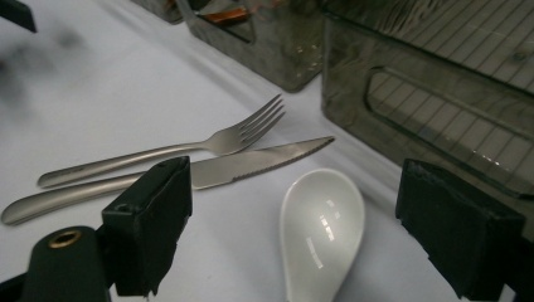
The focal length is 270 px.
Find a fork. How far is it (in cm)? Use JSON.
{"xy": [232, 139], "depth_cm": 19.1}
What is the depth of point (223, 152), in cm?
18.6
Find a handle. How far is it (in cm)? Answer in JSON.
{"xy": [47, 201], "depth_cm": 18.8}
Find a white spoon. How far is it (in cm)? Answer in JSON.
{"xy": [323, 210], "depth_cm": 14.2}
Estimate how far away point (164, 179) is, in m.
0.076
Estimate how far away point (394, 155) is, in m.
0.156
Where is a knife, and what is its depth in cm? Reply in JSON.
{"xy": [223, 170], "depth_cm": 17.8}
